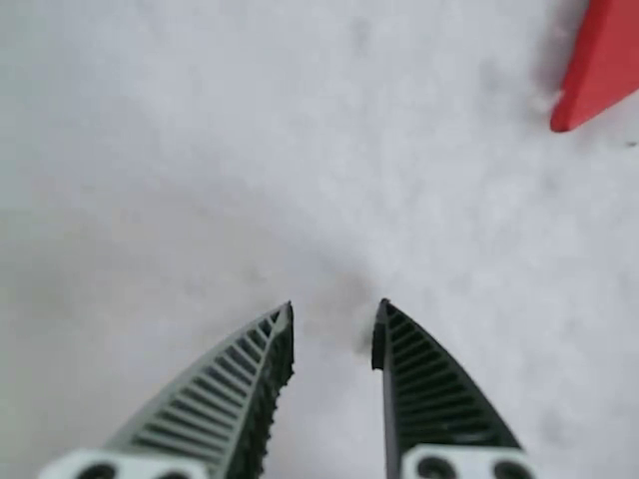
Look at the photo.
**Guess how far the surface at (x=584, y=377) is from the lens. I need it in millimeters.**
128 mm

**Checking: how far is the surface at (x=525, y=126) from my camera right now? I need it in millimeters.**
107 mm

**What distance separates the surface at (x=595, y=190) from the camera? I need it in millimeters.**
111 mm

